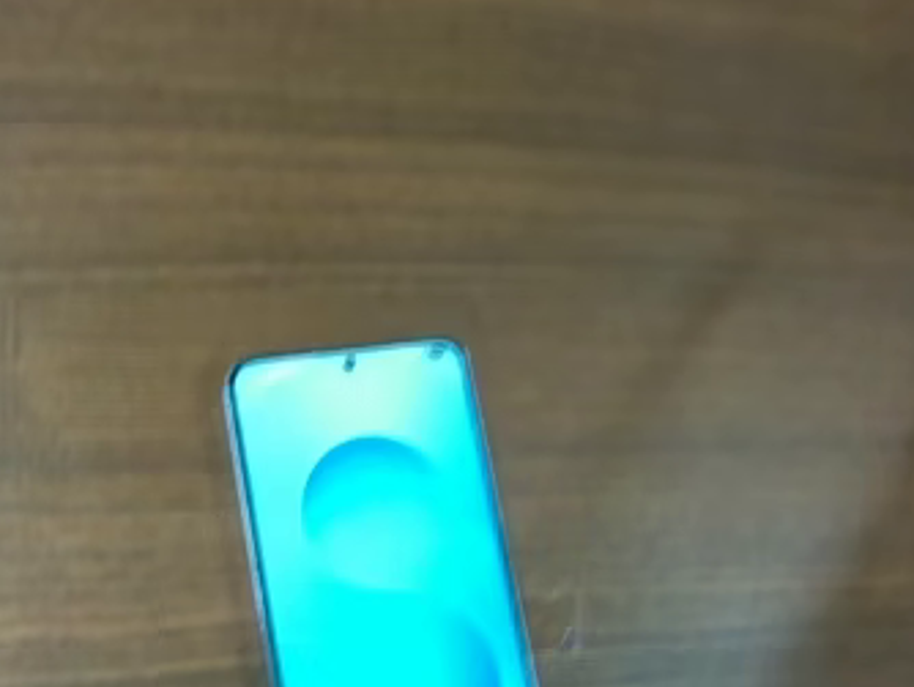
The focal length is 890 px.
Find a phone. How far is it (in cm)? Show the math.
Position in the image: (384, 592)
Edges: (266, 644), (515, 603)
Apparent size = √((515 - 266)² + (644 - 603)²) = 252 px
Actual size ≈ 6.9 cm
Distance = focal length × actual size / apparent size = 890 × 6.9 / 252 = 24.4 cm
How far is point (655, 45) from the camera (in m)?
0.311
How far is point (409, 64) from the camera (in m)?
0.285
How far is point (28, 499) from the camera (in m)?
0.229
